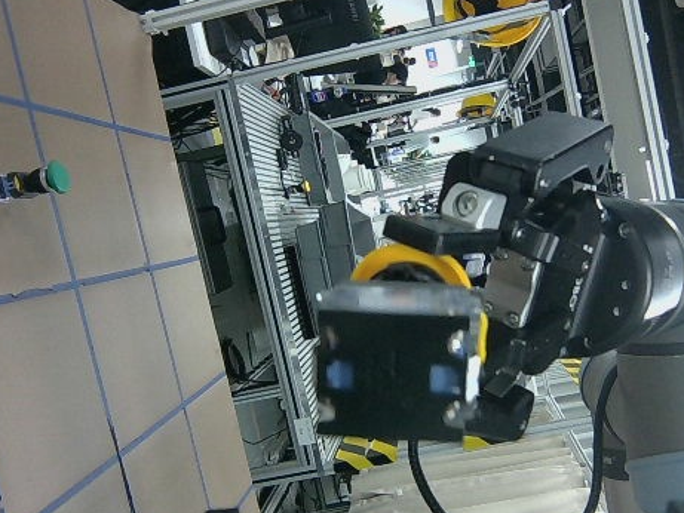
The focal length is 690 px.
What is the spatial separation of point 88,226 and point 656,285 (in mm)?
854

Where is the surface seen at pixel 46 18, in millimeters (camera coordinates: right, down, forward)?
(-422, -342, 1030)

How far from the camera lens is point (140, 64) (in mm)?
1341

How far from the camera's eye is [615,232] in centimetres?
32.7

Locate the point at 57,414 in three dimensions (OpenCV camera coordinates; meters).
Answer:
(-0.338, 0.189, 0.844)

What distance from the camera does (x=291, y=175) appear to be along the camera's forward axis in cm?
252.5

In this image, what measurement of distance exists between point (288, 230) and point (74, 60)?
1.264 meters

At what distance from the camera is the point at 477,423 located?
1.009ft

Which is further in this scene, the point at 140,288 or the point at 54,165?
the point at 140,288

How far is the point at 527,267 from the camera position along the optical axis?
290 mm

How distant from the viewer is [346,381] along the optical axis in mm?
218

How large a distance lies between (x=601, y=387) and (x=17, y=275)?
66.8 centimetres

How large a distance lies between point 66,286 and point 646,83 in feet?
3.566

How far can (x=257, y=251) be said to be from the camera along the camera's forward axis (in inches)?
81.53

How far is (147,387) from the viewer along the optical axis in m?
1.083

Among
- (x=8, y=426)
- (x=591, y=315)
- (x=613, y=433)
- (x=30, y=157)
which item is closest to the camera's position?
(x=591, y=315)

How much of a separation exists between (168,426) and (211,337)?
292mm

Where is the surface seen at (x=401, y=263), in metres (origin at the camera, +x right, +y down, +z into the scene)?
(0.023, 0.003, 0.270)

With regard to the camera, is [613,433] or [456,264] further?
[613,433]

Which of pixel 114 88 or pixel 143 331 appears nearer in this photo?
pixel 143 331

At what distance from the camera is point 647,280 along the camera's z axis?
0.334 m

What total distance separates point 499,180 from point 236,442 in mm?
1229

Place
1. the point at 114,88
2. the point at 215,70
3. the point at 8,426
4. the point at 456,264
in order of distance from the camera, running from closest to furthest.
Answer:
the point at 456,264, the point at 8,426, the point at 114,88, the point at 215,70
